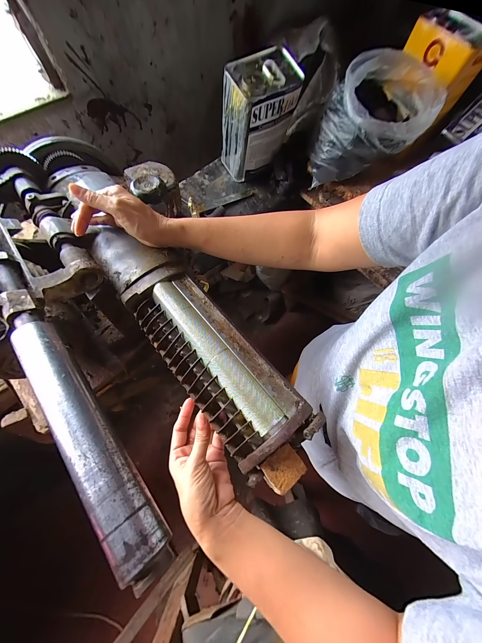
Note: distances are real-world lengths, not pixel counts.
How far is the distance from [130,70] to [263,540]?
3.837ft

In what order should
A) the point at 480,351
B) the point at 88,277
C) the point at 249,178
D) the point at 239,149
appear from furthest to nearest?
the point at 249,178 > the point at 239,149 > the point at 88,277 > the point at 480,351

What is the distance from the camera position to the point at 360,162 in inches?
23.13

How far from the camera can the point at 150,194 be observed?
0.382 metres

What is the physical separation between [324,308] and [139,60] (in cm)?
109.5

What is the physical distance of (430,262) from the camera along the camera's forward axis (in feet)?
0.689

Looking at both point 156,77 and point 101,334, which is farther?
point 156,77

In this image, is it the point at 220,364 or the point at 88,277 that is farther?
the point at 88,277

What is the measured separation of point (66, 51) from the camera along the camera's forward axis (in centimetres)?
59.1

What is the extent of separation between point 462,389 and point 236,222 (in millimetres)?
296

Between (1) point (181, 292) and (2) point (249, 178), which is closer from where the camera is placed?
(1) point (181, 292)

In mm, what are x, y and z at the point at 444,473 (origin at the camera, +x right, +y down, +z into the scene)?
(150, 112, 170)

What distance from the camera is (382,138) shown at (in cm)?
52.7

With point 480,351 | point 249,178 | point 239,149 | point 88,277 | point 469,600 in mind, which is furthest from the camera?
point 249,178

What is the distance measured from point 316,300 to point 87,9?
3.687ft

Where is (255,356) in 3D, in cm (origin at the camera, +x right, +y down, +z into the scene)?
(1.9, 4.4, 29.0)

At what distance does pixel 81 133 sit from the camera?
716mm

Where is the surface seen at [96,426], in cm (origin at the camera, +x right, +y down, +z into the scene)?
(-12.6, 9.1, 20.1)

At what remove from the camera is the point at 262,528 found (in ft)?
0.864

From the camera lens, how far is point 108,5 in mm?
590

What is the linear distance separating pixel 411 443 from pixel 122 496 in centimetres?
23.4

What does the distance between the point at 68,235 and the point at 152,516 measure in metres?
0.364

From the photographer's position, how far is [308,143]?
74.4 cm
